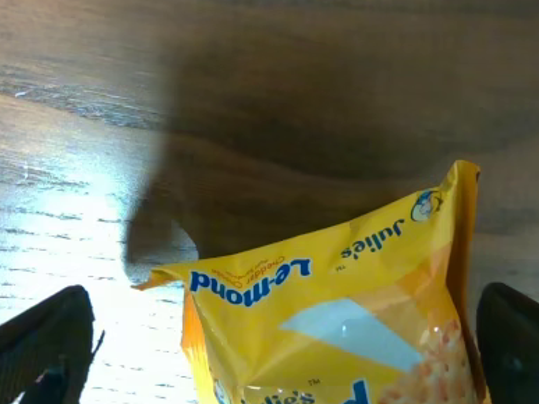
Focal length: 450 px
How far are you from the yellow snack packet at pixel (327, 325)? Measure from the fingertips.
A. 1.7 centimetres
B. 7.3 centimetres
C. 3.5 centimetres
A
